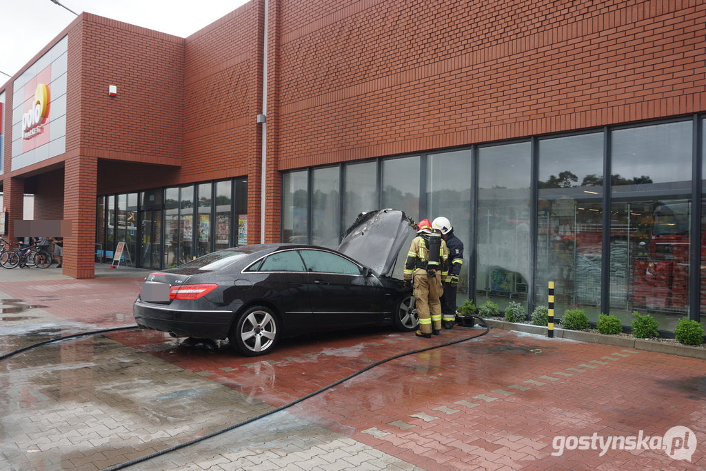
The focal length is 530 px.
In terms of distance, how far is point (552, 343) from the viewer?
26.1ft

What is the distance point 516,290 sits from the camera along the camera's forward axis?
9.60m

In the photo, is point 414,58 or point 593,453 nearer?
point 593,453

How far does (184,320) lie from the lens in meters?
6.27

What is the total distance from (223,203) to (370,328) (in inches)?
378

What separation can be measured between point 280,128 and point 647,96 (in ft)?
31.0

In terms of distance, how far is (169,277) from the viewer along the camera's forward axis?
6586 millimetres

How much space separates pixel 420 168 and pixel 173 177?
1151cm

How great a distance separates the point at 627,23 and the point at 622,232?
323 centimetres

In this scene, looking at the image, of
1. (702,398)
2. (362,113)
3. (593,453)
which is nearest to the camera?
(593,453)

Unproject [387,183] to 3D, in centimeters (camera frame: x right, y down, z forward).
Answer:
(77, -119, 1193)

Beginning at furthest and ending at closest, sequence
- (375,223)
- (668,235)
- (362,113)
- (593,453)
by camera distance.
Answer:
(362,113), (375,223), (668,235), (593,453)

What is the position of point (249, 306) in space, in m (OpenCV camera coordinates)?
(-1.32, 0.90, 6.70)

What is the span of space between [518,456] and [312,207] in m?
10.5

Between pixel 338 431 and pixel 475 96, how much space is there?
759 centimetres

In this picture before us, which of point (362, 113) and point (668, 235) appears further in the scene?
point (362, 113)

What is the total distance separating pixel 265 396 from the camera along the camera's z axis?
5.18m

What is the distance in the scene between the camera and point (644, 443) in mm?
4098

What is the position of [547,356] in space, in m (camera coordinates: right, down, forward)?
(2.63, 1.63, 7.11)

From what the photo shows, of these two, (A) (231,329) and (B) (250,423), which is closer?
(B) (250,423)

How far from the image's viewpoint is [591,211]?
859 centimetres

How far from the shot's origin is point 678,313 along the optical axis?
302 inches

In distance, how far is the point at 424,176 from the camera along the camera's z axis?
1107cm
